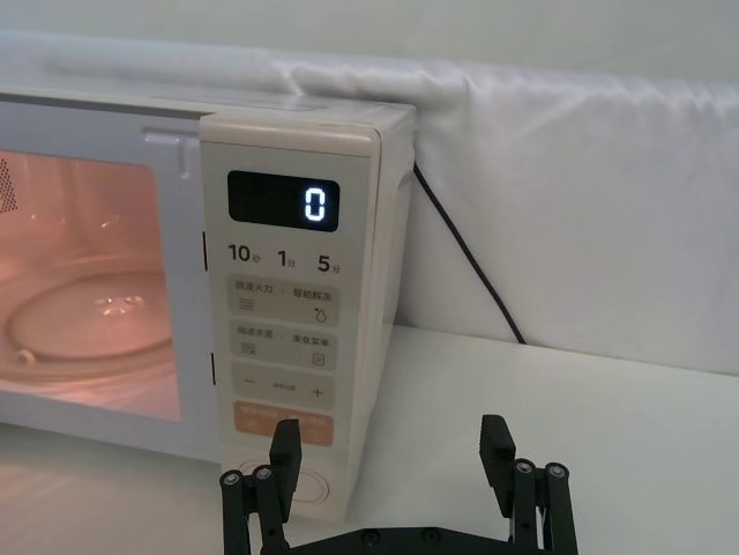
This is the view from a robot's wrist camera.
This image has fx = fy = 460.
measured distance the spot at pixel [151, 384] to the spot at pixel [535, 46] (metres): 0.53
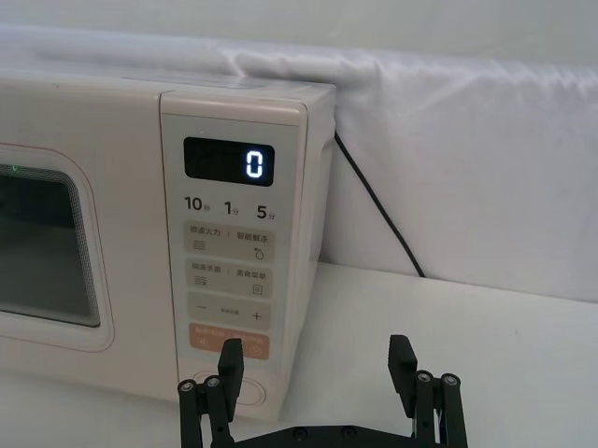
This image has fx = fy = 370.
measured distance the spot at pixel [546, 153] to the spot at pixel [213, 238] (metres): 0.42
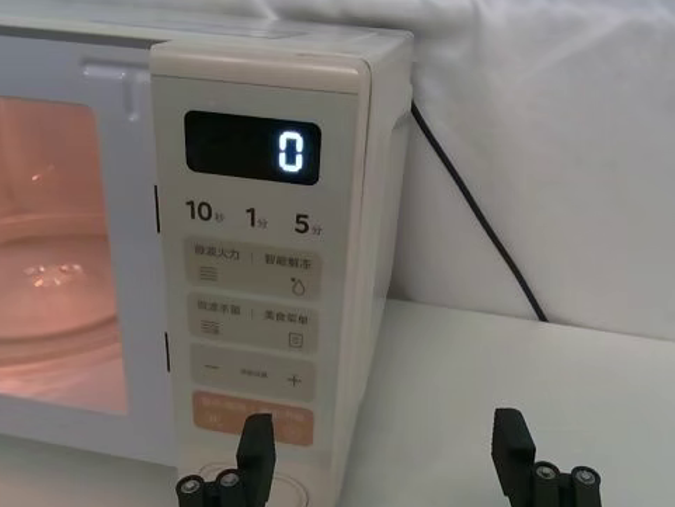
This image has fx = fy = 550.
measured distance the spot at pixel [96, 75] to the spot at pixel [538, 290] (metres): 0.44
